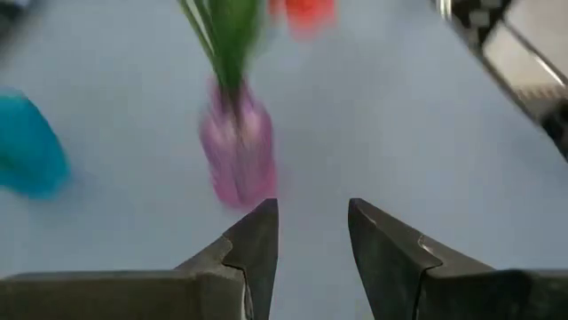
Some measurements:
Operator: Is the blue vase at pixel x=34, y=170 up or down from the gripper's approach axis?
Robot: down
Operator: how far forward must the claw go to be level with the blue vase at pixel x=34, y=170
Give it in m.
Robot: 0.149 metres
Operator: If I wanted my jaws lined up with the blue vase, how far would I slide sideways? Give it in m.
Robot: 0.246 metres left
